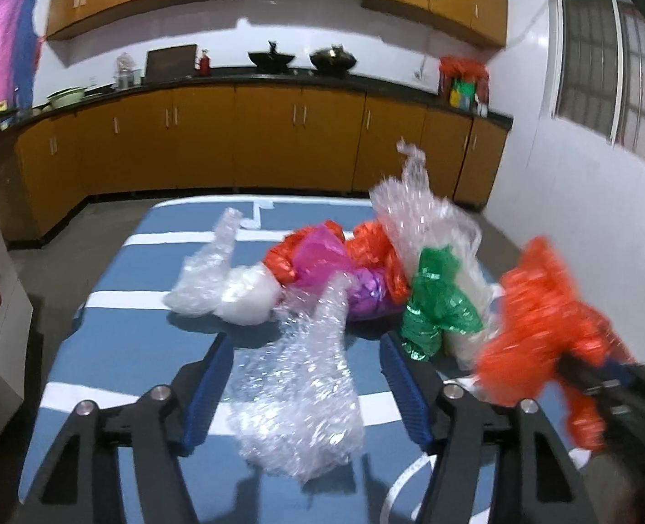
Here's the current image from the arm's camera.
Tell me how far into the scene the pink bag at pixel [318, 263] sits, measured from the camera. 23.4 cm.
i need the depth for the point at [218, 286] 23.1 cm.
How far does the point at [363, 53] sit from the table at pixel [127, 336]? 229.3 cm.
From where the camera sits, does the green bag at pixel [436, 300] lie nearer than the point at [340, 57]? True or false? True.
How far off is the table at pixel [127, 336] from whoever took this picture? 21.6 cm.
